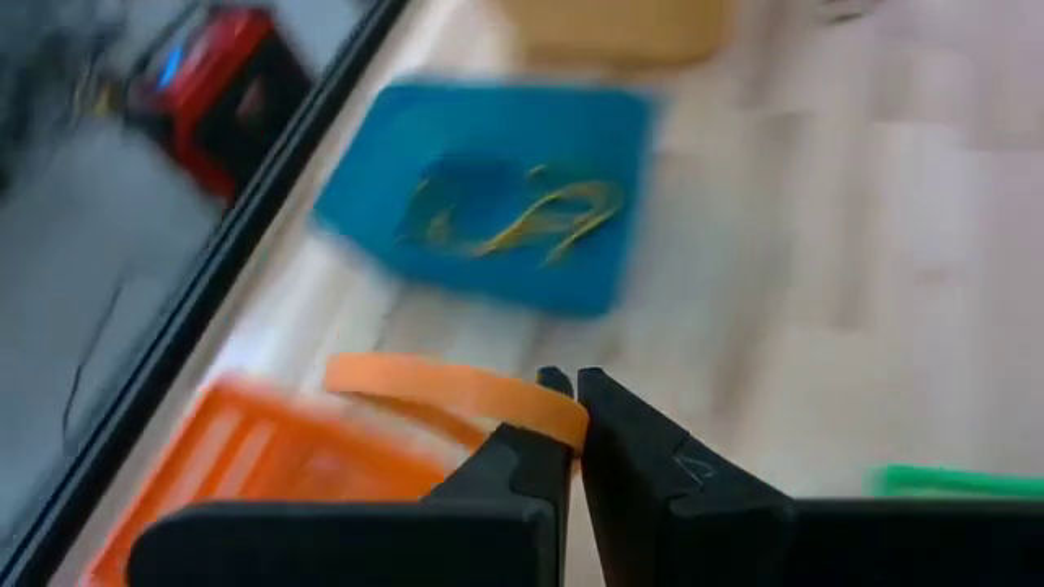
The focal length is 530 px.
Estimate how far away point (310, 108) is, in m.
0.435
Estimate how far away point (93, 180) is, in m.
1.903
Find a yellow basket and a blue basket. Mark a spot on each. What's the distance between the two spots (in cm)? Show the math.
Yellow basket: pixel (622, 31), depth ≈ 37.8 cm
Blue basket: pixel (459, 137), depth ≈ 37.4 cm
Offset in the image plane ≈ 14.0 cm
Depth offset = 37.8 − 37.4 = 0.4 cm
Total distance = √(offset in the image plane² + depth offset²) = √(14.0² + 0.4²) = 14.0 cm
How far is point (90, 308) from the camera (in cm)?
159.9
